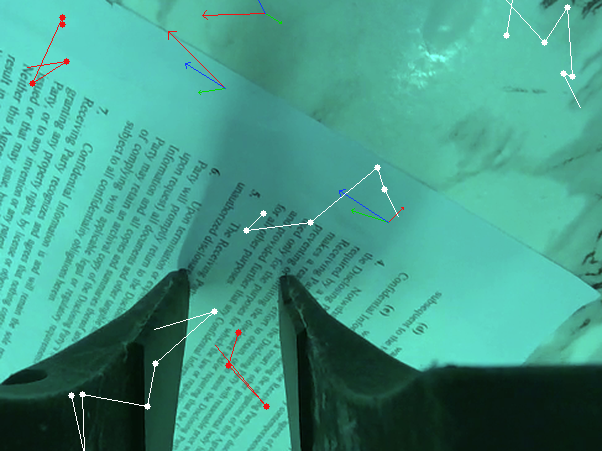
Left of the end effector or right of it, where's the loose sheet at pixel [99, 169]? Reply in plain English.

Left, I think.

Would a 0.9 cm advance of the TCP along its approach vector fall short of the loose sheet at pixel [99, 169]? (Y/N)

Y

